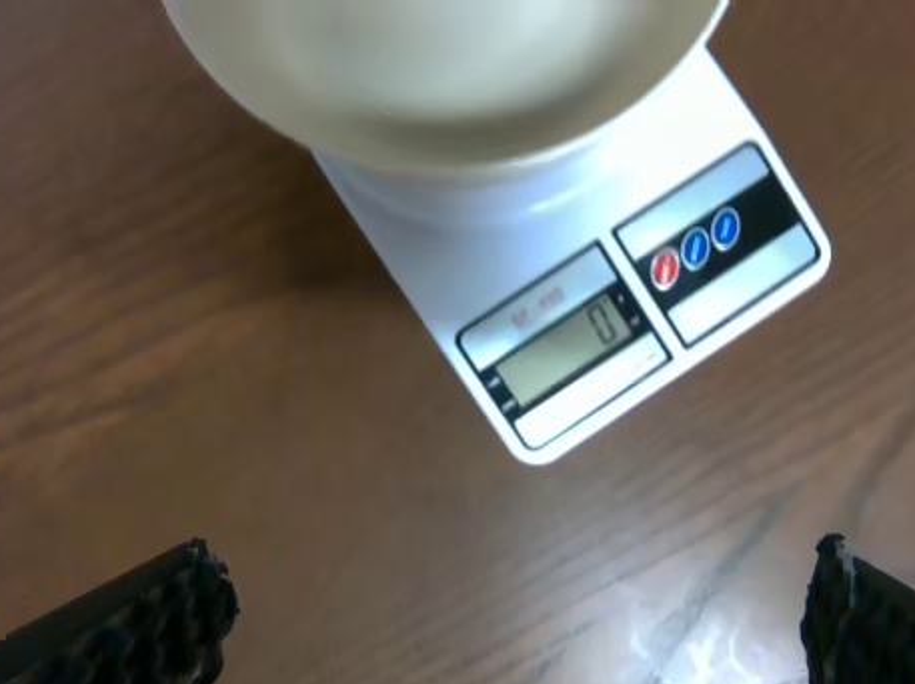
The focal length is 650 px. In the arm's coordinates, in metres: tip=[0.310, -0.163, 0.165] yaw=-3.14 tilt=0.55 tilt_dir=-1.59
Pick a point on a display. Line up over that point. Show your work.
Display: at (591, 333)
Going straight down, the gripper lands at: (515, 482)
Error right in the picture ≈ 0.028 m
Error up in the picture ≈ 0.059 m
Picture right, in the arm's axes = (cos(yaw), sin(yaw)) = (cos(-3.14), sin(-3.14)) = (-1.000, -0.002)
Picture up, in the arm's axes = (-sin(yaw), cos(yaw)) = (0.002, -1.000)
Move = error right · picture right + error up · picture up = 0.028 · (-1.000, -0.002) + 0.059 · (0.002, -1.000) = (-0.028, -0.059) m
Target = tip + move = (0.310, -0.163) + (-0.028, -0.059) = (0.282, -0.222) m
Length of the move = √((-0.028)² + (-0.059)²) = 0.065 m
Lined up before the move (within 0.02 m)? 0.065 ≥ 0.02, so no
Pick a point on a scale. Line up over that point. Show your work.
Scale: at (591, 269)
Going straight down, the gripper lands at: (515, 482)
Error right in the picture ≈ 0.027 m
Error up in the picture ≈ 0.084 m
Picture right, in the arm's axes = (cos(yaw), sin(yaw)) = (cos(-3.14), sin(-3.14)) = (-1.000, -0.002)
Picture up, in the arm's axes = (-sin(yaw), cos(yaw)) = (0.002, -1.000)
Move = error right · picture right + error up · picture up = 0.027 · (-1.000, -0.002) + 0.084 · (0.002, -1.000) = (-0.027, -0.084) m
Target = tip + move = (0.310, -0.163) + (-0.027, -0.084) = (0.283, -0.247) m
Length of the move = √((-0.027)² + (-0.084)²) = 0.088 m
Lined up before the move (within 0.02 m)? 0.088 ≥ 0.02, so no
